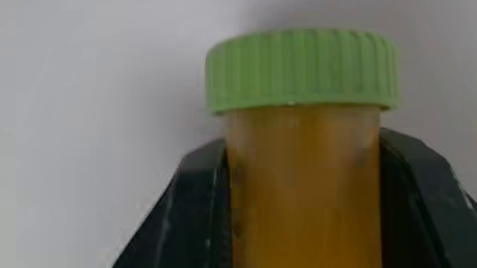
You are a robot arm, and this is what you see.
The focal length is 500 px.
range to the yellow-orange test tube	7.7 centimetres.
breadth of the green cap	1.2 centimetres.
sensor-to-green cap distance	7.6 centimetres.
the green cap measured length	3.3 centimetres.
